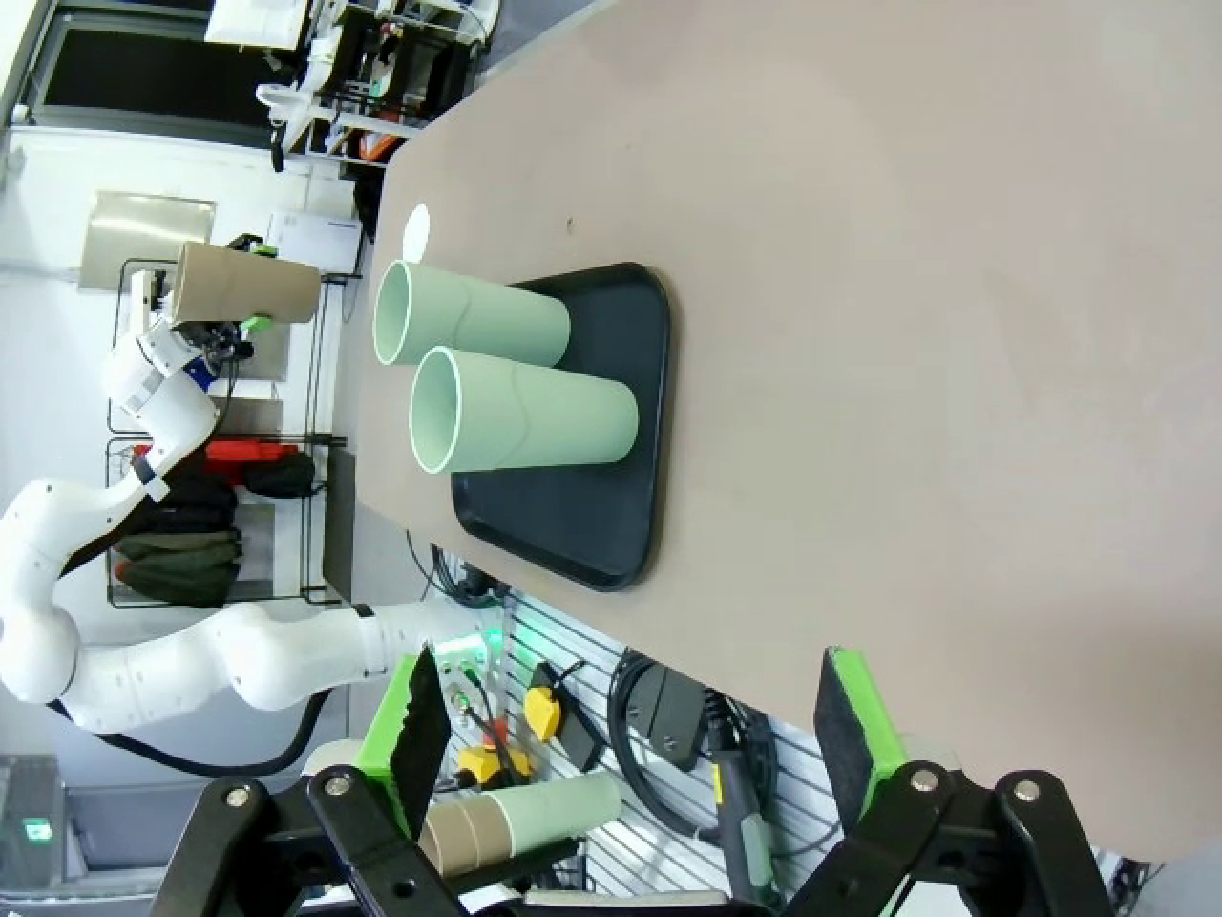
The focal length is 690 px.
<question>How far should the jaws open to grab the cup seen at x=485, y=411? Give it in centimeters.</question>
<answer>~7.3 cm</answer>
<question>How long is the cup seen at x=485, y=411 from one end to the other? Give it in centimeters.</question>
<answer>~17.3 cm</answer>
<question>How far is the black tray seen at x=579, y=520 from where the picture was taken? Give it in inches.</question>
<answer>~23.6 in</answer>
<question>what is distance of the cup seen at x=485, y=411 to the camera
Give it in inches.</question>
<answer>~17.4 in</answer>
